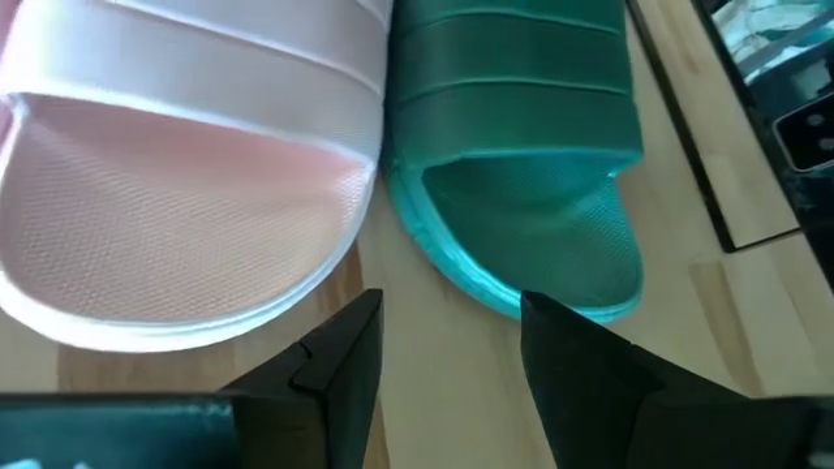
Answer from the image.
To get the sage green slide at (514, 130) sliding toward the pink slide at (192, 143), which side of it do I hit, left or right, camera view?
Right.
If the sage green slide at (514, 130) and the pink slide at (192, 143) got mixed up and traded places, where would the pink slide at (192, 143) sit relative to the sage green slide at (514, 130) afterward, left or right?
Right.
